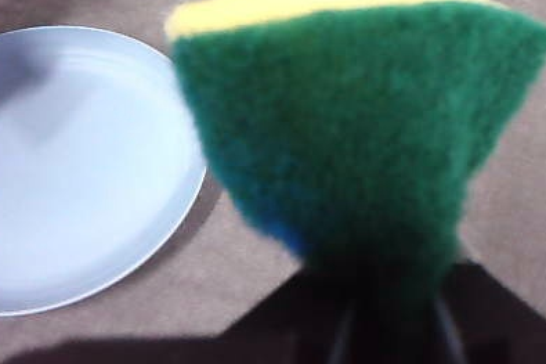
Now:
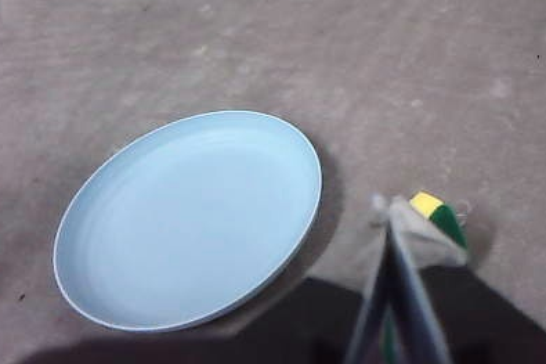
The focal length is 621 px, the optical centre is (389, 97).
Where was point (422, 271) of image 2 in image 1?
on the gripper
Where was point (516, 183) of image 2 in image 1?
hidden
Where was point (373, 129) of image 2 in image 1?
hidden
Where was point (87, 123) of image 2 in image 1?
out of view
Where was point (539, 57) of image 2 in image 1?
hidden
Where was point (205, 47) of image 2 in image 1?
out of view
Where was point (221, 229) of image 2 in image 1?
[77, 183]
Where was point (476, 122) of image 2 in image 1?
hidden
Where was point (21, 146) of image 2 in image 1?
out of view
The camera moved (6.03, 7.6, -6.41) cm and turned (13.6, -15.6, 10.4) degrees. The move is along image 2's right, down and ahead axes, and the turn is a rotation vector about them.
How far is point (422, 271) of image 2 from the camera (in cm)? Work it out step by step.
Same point in image 1: it moves with the camera, so can't triangulate
Depth ≈ 9.8 cm
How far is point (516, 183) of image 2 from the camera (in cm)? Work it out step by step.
Same point in image 1: hidden, so can't triangulate
Depth ≈ 46.8 cm
